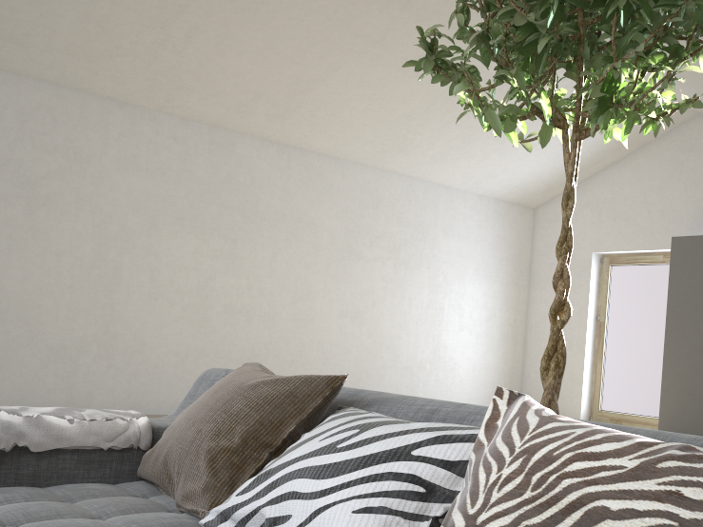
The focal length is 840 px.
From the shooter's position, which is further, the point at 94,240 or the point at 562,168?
the point at 562,168

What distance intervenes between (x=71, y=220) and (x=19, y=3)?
5.88ft

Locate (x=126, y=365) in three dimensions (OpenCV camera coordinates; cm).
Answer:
(-201, 93, 770)

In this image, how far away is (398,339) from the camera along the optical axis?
9.67 m

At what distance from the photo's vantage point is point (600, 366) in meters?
10.2

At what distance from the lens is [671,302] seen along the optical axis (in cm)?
905

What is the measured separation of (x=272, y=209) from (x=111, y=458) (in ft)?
21.9

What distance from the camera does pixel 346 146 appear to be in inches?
356

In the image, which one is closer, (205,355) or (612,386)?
(205,355)

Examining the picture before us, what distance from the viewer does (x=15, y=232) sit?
7.18 meters

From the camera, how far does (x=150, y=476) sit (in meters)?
1.99

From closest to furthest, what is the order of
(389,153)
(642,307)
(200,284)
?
1. (200,284)
2. (389,153)
3. (642,307)

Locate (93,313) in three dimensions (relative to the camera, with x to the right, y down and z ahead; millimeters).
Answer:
(-2240, 445, 7545)

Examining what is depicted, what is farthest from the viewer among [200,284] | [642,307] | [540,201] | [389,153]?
[540,201]

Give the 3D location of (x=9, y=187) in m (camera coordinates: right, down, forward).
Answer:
(-2.77, -0.60, 7.18)

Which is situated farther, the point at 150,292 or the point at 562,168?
the point at 562,168

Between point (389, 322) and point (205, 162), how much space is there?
109 inches

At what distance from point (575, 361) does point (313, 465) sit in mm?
9364

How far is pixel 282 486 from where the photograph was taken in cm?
148

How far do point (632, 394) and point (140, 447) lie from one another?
8729 mm

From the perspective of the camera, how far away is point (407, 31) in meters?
7.41

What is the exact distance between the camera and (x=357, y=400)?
1.88 meters

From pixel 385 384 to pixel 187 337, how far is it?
2515 millimetres
